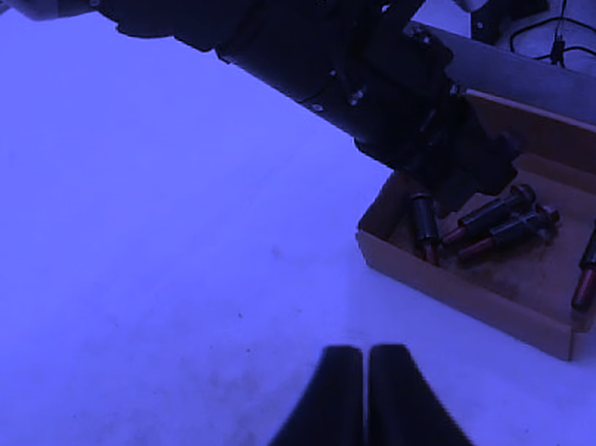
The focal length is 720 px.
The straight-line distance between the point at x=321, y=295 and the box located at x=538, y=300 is 0.145 metres.
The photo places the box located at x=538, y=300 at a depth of 0.456 metres.
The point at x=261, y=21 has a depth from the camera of 0.332 metres.
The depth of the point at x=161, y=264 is 0.543 metres.
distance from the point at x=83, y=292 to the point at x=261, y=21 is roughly 0.289 metres
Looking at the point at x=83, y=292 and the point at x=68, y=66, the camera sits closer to the point at x=83, y=292.
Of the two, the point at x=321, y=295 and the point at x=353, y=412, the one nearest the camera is the point at x=353, y=412.
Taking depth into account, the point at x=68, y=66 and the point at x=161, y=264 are 0.277 metres apart.
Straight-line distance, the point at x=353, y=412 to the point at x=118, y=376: 0.426 metres.
